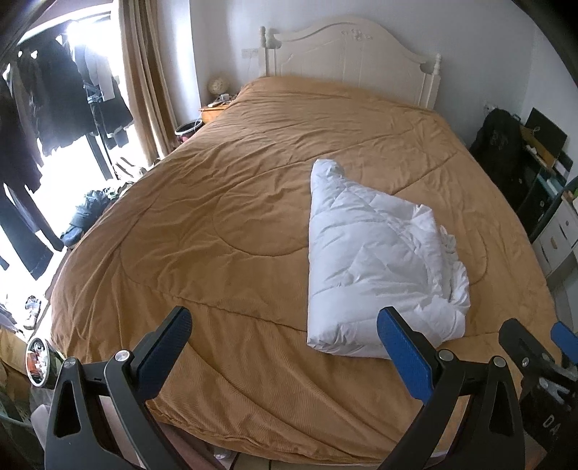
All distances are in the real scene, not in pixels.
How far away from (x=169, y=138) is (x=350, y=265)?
6.358ft

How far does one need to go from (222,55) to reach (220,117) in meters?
1.220

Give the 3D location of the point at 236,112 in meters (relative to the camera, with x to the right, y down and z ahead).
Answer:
(-0.296, -0.775, 1.146)

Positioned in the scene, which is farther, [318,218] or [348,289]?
[318,218]

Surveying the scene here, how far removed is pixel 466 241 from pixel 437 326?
42.5 cm

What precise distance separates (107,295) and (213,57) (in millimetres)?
2273

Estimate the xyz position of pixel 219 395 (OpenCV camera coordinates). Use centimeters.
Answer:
(-11.3, 26.1, 30.1)

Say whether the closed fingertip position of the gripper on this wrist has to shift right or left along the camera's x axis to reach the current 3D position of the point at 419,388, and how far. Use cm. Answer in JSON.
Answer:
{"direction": "right", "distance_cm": 5.5}

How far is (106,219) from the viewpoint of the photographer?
1.744 feet

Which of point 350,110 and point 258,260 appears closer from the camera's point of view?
point 258,260

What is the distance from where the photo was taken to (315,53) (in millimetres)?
1421

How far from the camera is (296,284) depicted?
0.459 metres

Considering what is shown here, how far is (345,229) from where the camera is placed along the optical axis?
411 mm

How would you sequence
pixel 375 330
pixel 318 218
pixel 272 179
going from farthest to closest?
pixel 272 179 > pixel 318 218 > pixel 375 330

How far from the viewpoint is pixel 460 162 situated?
864 mm

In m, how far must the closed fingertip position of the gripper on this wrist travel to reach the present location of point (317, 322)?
0.221

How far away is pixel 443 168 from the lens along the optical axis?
0.797 metres

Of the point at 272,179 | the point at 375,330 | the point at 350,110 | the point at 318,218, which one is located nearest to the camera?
the point at 375,330

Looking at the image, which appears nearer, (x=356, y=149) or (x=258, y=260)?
(x=258, y=260)

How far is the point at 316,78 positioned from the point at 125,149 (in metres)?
1.771

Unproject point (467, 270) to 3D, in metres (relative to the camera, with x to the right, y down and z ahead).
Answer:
(0.501, 0.079, 0.459)

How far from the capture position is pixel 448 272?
0.361 m

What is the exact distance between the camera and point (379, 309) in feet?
0.981

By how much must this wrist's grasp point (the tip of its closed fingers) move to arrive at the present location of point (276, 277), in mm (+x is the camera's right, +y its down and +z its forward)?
(-20, 40, 338)

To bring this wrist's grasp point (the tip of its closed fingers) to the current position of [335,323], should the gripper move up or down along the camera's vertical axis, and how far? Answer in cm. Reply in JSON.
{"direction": "down", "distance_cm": 8.3}

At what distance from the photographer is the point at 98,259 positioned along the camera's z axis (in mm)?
434

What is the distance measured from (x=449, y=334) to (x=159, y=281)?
58.6 cm
